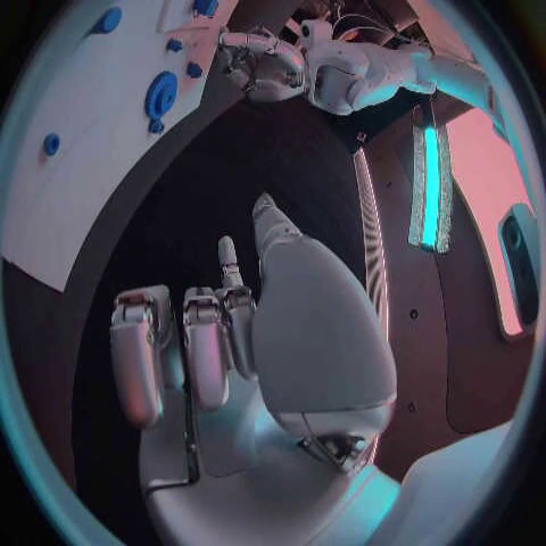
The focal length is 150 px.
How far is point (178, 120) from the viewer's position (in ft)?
0.732

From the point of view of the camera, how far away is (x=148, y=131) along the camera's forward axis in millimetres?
163
